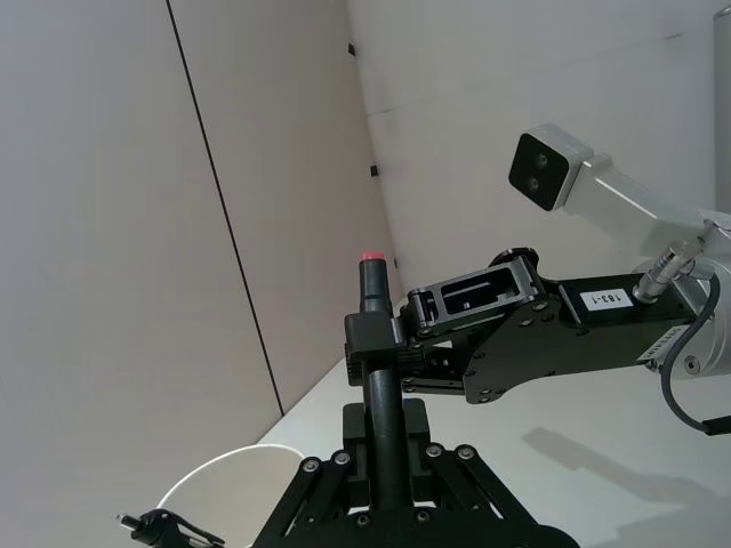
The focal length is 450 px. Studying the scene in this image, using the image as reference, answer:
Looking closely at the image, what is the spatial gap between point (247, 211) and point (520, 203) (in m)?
0.433

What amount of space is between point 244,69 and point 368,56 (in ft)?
0.948

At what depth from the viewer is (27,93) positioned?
313 mm

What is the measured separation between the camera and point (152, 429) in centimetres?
38.7

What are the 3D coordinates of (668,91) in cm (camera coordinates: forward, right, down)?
(58.8, 39.8, -23.2)

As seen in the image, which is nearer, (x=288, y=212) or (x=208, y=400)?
(x=208, y=400)

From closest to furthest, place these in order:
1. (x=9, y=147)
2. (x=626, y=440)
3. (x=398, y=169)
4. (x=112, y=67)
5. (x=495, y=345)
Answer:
(x=495, y=345) → (x=9, y=147) → (x=112, y=67) → (x=626, y=440) → (x=398, y=169)

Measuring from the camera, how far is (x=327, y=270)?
2.132 feet

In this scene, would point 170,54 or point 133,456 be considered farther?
point 170,54

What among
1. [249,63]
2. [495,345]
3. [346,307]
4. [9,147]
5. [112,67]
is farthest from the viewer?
[346,307]

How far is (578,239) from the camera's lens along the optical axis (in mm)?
695

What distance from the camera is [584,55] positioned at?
61.2 centimetres

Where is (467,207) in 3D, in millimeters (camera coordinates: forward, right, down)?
(751, 168, -100)

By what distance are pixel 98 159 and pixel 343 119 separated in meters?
0.422

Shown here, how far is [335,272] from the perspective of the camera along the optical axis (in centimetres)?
66.9

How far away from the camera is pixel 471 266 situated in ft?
2.575

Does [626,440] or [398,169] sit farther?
[398,169]

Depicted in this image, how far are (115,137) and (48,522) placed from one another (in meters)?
0.292

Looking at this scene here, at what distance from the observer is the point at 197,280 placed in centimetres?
44.0

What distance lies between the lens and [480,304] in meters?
0.168

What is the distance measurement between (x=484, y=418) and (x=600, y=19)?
1.755 ft

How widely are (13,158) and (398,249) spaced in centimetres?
60.7

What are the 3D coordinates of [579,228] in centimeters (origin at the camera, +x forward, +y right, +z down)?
(68.9, 32.7, -5.9)
